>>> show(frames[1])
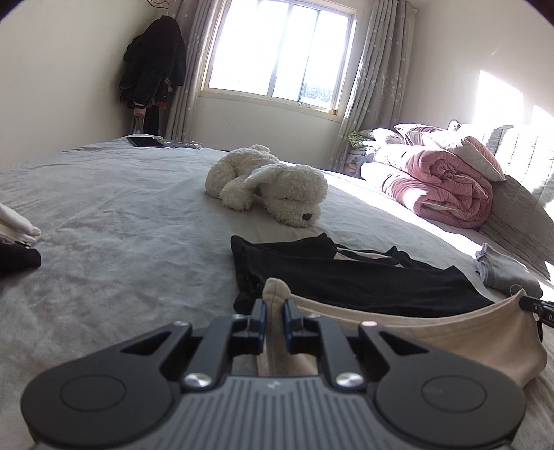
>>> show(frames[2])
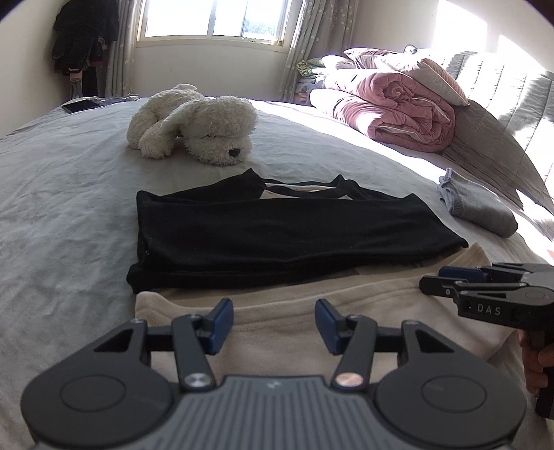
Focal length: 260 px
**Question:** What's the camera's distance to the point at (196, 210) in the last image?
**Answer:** 9.4 in

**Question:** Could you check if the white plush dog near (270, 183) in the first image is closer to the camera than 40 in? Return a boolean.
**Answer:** True

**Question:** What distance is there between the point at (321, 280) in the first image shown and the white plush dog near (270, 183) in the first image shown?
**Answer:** 9.2 in

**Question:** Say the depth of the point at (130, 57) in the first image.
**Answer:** 62.5 in

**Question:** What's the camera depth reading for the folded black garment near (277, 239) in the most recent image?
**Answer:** 9.2 in

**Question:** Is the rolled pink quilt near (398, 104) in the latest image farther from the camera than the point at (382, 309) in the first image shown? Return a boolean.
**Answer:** True

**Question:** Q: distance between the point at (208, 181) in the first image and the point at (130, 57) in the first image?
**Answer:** 84.9 in

